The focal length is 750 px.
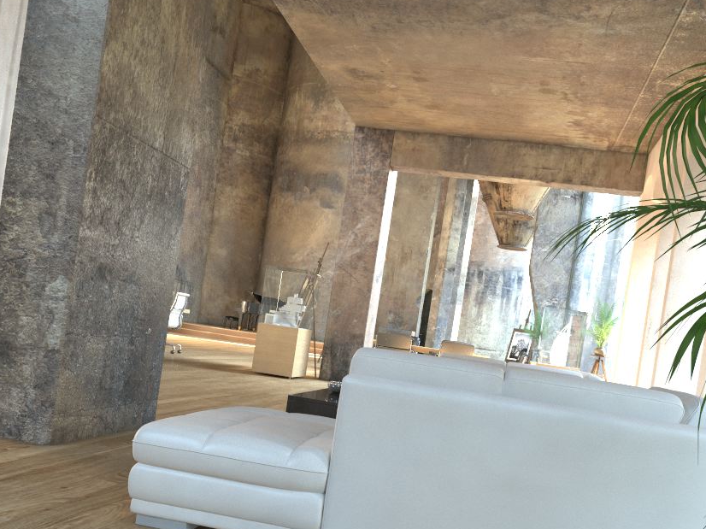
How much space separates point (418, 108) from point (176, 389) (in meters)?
5.22

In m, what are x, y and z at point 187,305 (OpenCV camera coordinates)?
(-5.54, 1.40, 25.38)

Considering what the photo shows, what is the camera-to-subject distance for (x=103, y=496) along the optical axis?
2.85 metres

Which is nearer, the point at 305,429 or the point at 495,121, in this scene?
the point at 305,429

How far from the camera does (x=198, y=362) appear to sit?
11.2 meters

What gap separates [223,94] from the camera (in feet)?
87.0

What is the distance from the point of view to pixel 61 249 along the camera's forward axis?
3.76m

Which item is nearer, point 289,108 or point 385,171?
point 385,171

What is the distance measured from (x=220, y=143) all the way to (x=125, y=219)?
2311 centimetres

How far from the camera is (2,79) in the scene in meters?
15.6

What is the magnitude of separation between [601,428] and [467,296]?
73.0 ft

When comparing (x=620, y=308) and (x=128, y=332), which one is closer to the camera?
(x=128, y=332)

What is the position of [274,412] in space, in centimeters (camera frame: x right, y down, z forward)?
(-34, 65, 327)

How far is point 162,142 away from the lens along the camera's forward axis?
14.8 feet

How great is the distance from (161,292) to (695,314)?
5.57 metres

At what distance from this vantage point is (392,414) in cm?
238

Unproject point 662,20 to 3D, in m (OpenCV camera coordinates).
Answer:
(2.70, -2.11, 6.74)

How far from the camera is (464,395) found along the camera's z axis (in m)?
2.36

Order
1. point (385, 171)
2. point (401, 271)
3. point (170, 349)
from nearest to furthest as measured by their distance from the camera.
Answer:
point (385, 171), point (170, 349), point (401, 271)

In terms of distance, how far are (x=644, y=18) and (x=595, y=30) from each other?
49 cm

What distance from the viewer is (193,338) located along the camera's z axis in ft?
66.8

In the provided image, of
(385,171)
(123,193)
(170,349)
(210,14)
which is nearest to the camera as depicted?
(123,193)

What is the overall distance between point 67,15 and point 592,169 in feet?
27.7
